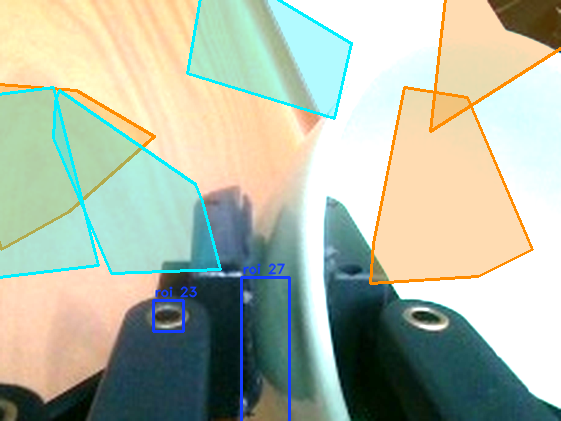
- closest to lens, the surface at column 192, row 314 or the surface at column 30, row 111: surface at column 192, row 314
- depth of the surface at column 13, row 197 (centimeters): 17.6
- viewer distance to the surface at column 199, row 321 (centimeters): 6.9
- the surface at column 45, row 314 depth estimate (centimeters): 16.5
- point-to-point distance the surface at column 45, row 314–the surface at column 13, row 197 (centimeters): 4.4
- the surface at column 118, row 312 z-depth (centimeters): 18.0
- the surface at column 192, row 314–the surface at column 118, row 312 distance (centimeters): 12.0
